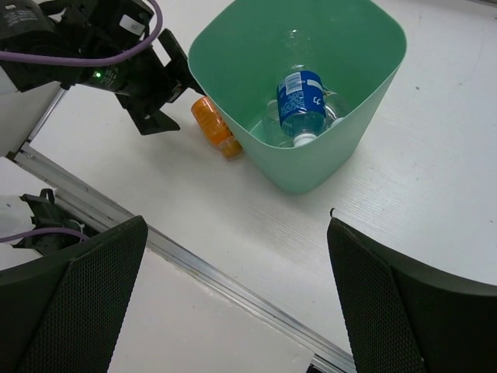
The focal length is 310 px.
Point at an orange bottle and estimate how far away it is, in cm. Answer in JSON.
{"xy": [214, 128], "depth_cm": 56.4}
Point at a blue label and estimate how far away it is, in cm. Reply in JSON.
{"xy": [300, 89], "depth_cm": 38.9}
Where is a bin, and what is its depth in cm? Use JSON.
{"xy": [359, 43], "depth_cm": 38.5}
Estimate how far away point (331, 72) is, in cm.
47.5
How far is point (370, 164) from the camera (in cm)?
54.5
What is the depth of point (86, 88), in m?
0.726
